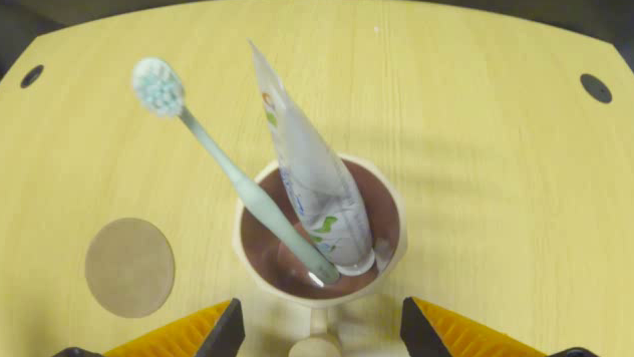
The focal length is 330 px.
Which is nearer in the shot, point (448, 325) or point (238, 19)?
point (448, 325)

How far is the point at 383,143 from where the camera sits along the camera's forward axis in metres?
0.276

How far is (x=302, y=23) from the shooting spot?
0.358m

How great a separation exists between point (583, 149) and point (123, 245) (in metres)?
0.466

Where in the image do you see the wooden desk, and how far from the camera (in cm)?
(506, 126), 27.8 cm

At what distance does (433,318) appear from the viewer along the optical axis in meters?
0.121

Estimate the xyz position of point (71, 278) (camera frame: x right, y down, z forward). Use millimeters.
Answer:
(-229, 108, 222)

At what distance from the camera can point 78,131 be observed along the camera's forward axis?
0.295m

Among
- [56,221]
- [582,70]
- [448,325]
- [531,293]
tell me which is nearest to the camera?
[448,325]

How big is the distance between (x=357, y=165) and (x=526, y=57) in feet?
1.125

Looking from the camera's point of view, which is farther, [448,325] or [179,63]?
[179,63]

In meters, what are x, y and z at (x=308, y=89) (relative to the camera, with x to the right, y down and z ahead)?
(-0.009, -0.099, 0.308)

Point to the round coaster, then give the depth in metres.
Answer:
(130, 266), 0.230 metres

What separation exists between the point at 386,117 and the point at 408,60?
9.6 cm

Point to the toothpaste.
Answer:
(311, 167)

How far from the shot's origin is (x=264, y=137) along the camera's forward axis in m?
0.283

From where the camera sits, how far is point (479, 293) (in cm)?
21.2

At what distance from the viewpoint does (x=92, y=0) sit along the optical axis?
34.7 cm

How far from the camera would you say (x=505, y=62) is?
319mm

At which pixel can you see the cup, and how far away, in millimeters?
(386,269), 130 millimeters

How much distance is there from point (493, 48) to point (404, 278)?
1.076 feet
